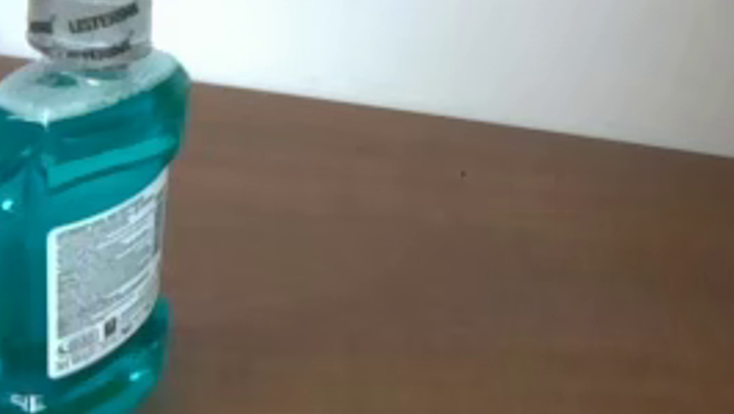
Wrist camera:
* **depth order the surface at (100,274) vs the surface at (285,155) - farther:** the surface at (285,155)
* **deeper of the surface at (263,147) and the surface at (420,299):** the surface at (263,147)
* **real distance the surface at (189,343) to the surface at (144,45):** 15.1cm
* **true distance the surface at (420,299) to the surface at (100,274):** 18.6cm
* **the surface at (189,343)/the surface at (144,45) farther from lens:** the surface at (189,343)
* **the surface at (384,15) depth from viewpoint:** 60.9cm
